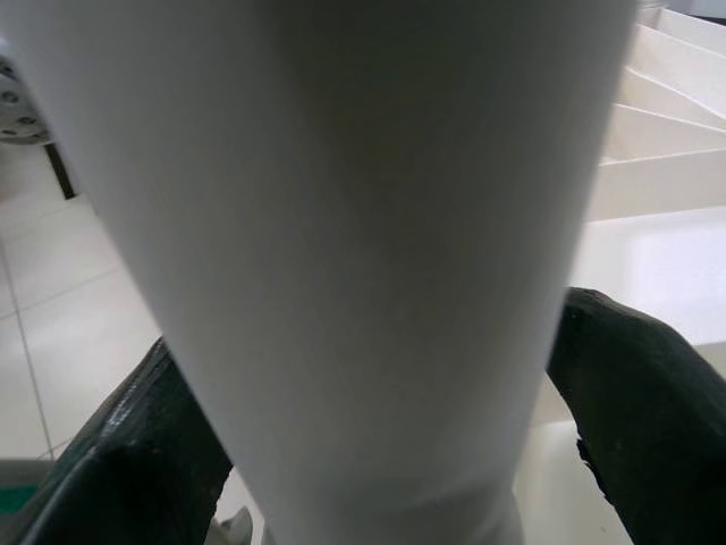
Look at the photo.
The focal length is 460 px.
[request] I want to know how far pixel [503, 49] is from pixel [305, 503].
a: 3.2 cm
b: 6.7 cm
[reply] b
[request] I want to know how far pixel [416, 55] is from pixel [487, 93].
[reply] 1.0 cm
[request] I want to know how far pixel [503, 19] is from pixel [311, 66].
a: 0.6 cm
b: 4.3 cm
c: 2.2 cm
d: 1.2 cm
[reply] c
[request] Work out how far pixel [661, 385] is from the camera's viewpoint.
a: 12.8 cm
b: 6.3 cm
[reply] b
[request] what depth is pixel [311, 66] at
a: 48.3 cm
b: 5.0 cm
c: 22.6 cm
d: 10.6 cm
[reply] b
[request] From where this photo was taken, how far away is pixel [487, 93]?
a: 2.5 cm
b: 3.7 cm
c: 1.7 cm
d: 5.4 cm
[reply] d
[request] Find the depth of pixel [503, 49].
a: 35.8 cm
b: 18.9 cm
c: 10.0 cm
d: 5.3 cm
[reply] d
